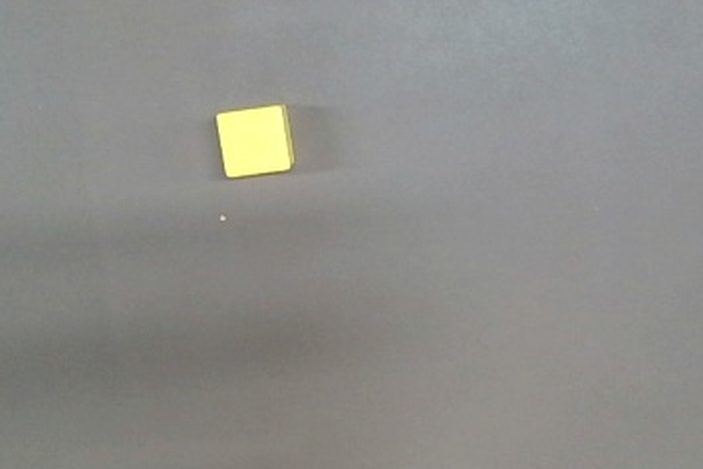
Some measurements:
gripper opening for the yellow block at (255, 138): 5.3 centimeters
